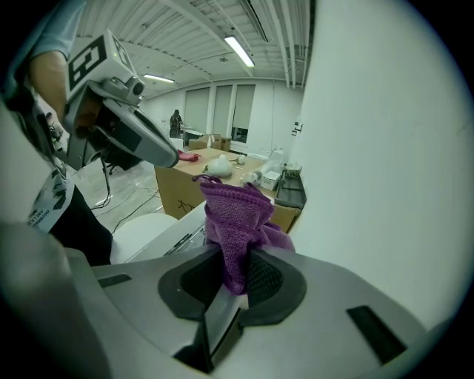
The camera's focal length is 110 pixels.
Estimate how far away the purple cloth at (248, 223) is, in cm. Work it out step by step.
True size: about 6.4 cm
Edges: (208, 239), (271, 215)
Size in pixels = sqrt((271 - 208)^2 + (239 - 215)^2) = 67 px
Depth = focal length * true size / size in pixels = 110 * 6.4 / 67 = 10.5 cm
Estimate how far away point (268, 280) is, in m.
0.063
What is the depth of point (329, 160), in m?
0.239
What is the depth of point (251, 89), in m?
3.028
